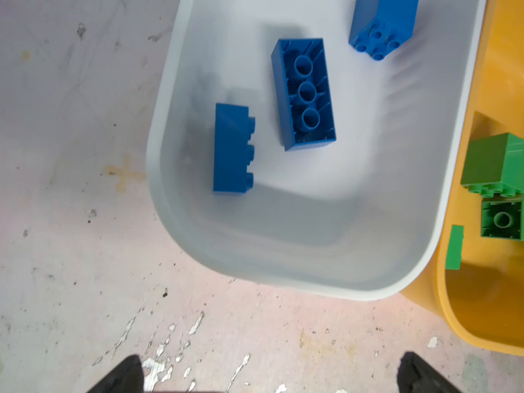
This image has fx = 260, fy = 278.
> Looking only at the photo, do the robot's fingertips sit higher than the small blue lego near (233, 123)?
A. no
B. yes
A. no
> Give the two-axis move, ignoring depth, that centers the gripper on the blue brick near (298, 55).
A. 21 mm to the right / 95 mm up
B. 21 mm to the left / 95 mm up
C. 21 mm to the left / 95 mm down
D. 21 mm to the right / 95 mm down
A. 21 mm to the right / 95 mm up
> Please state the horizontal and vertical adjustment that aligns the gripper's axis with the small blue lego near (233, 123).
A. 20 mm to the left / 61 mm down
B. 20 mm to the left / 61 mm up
B. 20 mm to the left / 61 mm up
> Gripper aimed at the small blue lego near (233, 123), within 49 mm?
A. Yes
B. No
B. No
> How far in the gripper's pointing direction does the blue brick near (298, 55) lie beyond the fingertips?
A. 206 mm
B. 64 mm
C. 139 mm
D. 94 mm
C. 139 mm
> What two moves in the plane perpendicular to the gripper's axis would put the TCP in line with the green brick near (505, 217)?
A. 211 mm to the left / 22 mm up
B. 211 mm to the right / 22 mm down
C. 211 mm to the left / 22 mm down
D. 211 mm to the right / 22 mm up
B. 211 mm to the right / 22 mm down
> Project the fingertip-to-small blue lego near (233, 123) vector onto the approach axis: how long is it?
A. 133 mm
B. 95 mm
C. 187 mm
B. 95 mm
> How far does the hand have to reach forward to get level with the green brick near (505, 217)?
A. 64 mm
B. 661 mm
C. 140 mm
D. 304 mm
C. 140 mm
